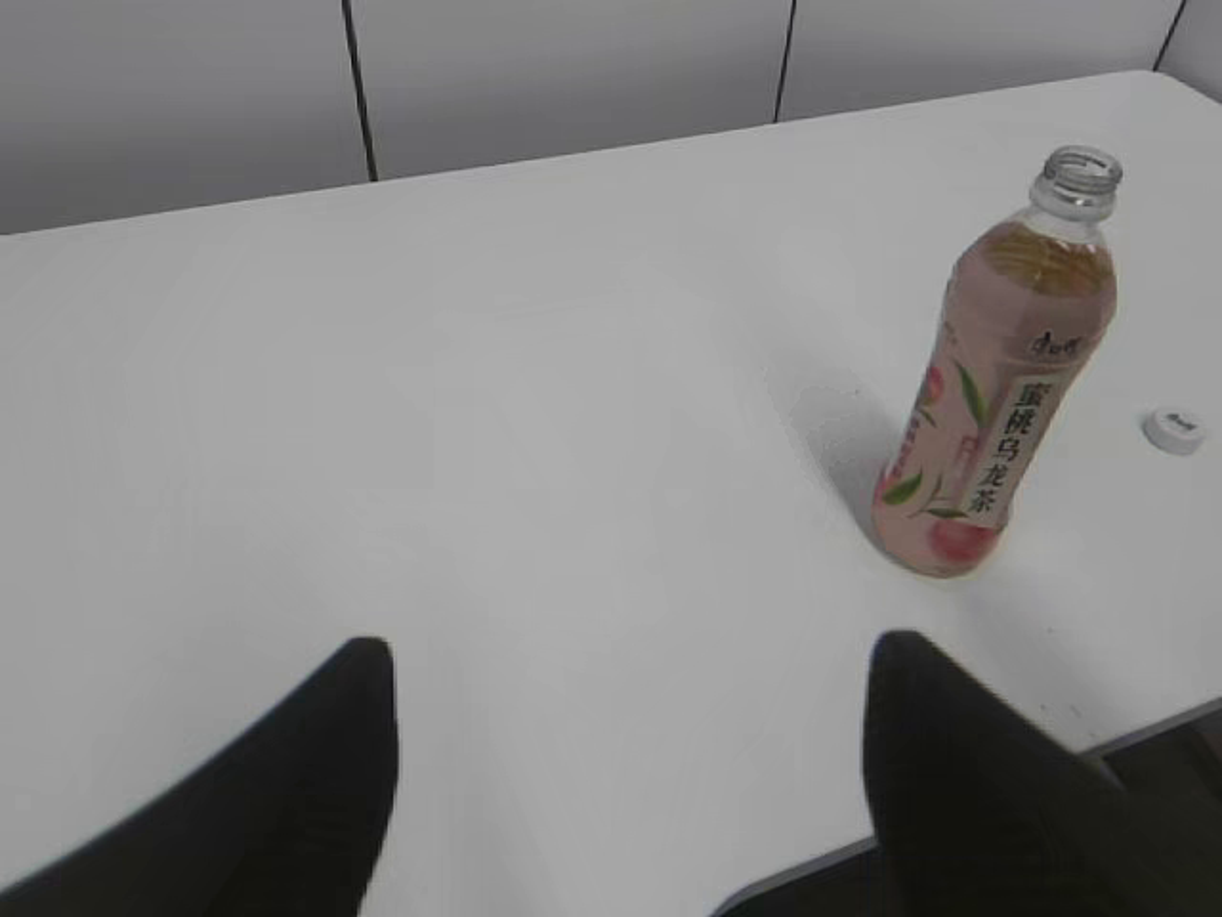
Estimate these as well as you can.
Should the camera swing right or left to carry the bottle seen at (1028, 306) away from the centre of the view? left
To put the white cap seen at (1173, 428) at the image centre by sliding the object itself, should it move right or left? left
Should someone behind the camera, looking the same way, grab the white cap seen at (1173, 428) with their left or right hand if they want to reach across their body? left
